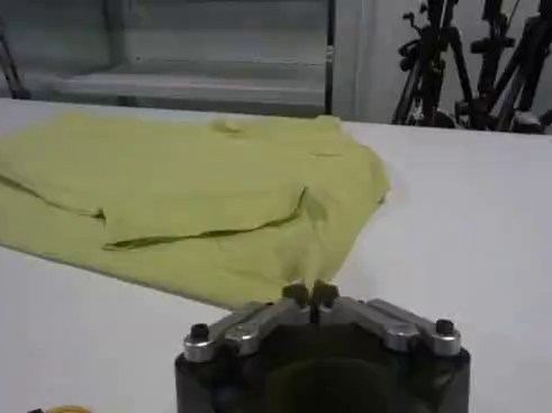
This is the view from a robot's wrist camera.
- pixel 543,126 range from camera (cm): 102.8
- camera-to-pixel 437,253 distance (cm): 26.4
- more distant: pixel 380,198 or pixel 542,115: pixel 542,115
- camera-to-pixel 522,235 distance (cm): 27.9
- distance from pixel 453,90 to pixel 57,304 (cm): 134.3
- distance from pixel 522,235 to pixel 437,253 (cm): 7.8
